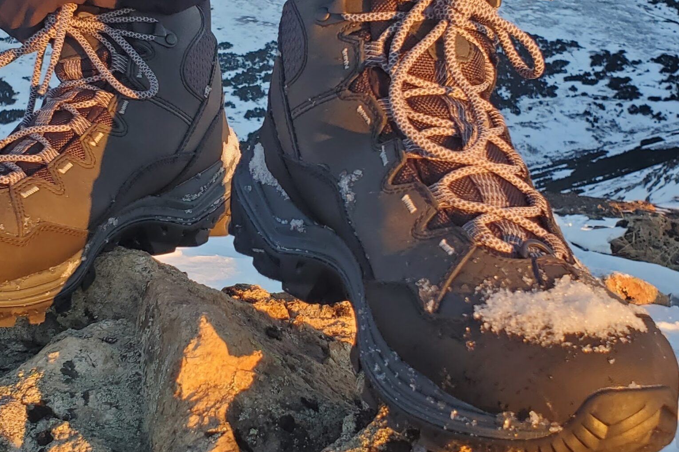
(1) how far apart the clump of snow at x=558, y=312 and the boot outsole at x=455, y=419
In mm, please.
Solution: 59 mm
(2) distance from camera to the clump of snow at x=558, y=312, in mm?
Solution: 400 mm
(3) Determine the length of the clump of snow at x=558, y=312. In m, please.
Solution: 0.068 m
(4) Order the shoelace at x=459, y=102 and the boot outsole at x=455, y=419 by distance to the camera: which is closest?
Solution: the boot outsole
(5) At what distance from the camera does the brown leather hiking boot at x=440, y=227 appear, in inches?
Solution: 17.8 in
